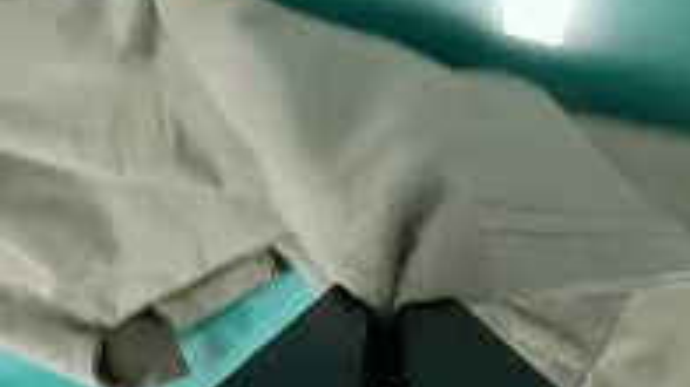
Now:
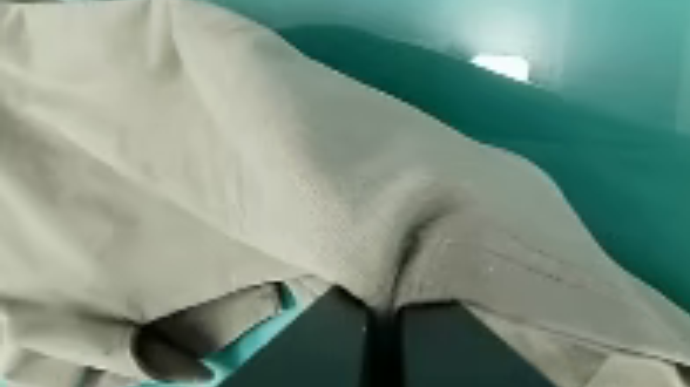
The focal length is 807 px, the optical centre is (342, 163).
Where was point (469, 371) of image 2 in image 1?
on the gripper
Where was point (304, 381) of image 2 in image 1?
on the gripper
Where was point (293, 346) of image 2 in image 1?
on the gripper
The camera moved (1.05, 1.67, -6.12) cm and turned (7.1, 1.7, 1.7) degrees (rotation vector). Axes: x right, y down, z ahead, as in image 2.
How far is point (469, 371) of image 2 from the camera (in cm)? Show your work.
In image 1: it moves with the camera, so can't triangulate
Estimated depth ~ 11.4 cm
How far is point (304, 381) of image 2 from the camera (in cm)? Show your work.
In image 1: it moves with the camera, so can't triangulate
Estimated depth ~ 11.1 cm
